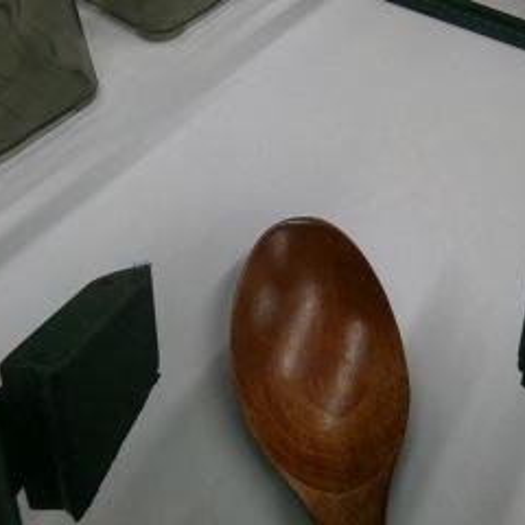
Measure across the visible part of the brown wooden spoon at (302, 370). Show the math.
Real size ≈ 4.2 cm
Opposite edges: (232, 370), (407, 370)
Size in pixels = 407 - 232 = 175 px
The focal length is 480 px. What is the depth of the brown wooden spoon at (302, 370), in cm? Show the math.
Depth = focal length × real size / size in pixels = 480 × 4.2 / 175 = 11.5 cm
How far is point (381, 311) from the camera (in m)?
0.120
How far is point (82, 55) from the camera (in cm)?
15.3
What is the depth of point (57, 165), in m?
0.152
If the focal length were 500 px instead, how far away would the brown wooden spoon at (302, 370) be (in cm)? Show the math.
Depth = focal length × real size / size in pixels = 500 × 4.2 / 175 = 12.0 cm
